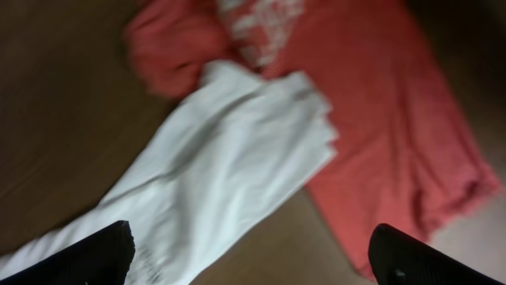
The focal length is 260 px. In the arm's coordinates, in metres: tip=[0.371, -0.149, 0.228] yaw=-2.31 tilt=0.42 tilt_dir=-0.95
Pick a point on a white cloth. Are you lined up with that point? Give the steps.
White cloth: pixel (238, 149)
Where the gripper would land: (234, 168)
Error right in the image ~ 0.004 m
Error up in the image ~ 0.022 m
Image right, in the arm's axes = (cos(yaw), sin(yaw)) = (cos(-2.31), sin(-2.31)) = (-0.674, -0.739)
Image up, in the arm's axes = (-sin(yaw), cos(yaw)) = (0.739, -0.674)
Move = error right * image right + error up * image up = 0.004 * (-0.674, -0.739) + 0.022 * (0.739, -0.674) = (0.014, -0.018) m
New position = tip + move = (0.371, -0.149) + (0.014, -0.018) = (0.385, -0.167) m
Length of the move = sqrt(0.014**2 + (-0.018)**2) = 0.023 m
Lined up (within 0.02 m)? 0.023 >= 0.02, so no
